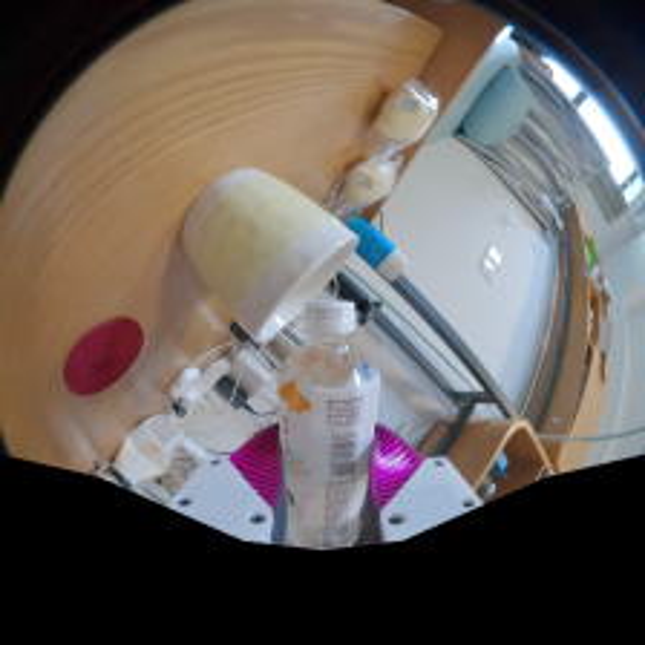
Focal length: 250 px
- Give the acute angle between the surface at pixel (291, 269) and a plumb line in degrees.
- 1 degree.
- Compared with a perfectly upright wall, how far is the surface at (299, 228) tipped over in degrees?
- 3 degrees.
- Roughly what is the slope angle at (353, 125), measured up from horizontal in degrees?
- 0 degrees.
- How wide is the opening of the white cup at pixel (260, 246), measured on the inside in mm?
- 84 millimetres.
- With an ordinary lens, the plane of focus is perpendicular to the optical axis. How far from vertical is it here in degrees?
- 1 degree.
